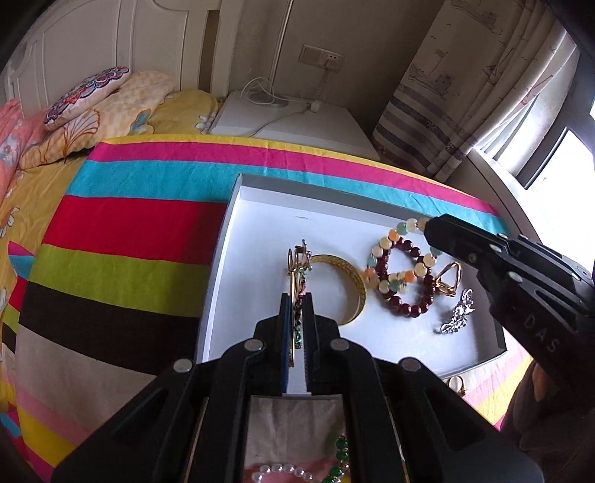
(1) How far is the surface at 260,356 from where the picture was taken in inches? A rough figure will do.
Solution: 3
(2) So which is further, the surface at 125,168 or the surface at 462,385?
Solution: surface at 125,168
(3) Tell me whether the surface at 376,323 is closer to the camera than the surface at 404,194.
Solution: yes
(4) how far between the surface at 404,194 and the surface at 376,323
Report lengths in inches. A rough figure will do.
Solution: 8
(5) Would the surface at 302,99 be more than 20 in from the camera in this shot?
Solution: yes
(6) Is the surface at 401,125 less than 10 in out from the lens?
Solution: no
